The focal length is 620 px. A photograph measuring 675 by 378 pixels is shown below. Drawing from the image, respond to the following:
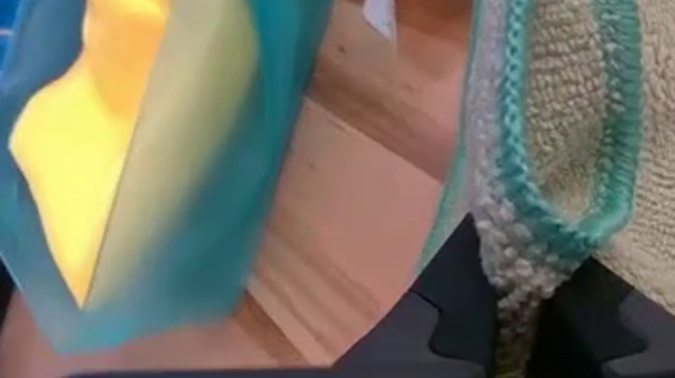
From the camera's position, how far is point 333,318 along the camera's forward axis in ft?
0.772

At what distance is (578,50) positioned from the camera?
107 millimetres

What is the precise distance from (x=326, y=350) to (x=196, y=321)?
0.224ft

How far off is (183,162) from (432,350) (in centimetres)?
19.9

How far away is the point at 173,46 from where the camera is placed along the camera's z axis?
236 millimetres

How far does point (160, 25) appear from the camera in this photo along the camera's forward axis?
0.938 ft

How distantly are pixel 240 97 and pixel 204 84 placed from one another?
0.64 inches

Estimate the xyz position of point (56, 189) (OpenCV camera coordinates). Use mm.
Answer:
(-124, -1, 303)

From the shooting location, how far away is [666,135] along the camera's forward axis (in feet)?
0.481

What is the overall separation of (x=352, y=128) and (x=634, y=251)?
12.0cm

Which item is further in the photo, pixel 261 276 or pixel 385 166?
pixel 261 276

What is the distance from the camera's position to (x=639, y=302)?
0.068m

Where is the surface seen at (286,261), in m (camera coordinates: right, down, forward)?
(-0.019, 0.029, 0.261)

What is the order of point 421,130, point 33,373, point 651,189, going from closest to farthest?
point 651,189
point 421,130
point 33,373

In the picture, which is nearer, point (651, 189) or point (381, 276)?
point (651, 189)

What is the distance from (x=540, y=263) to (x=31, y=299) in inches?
9.65

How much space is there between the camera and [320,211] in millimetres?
248

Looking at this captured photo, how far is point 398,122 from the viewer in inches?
8.71

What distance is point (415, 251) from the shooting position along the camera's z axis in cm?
20.8

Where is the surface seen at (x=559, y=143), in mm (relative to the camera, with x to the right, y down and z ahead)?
(39, -8, 104)

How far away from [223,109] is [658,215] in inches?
6.49

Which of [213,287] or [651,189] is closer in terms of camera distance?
[651,189]

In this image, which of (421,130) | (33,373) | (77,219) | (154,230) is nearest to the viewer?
(421,130)
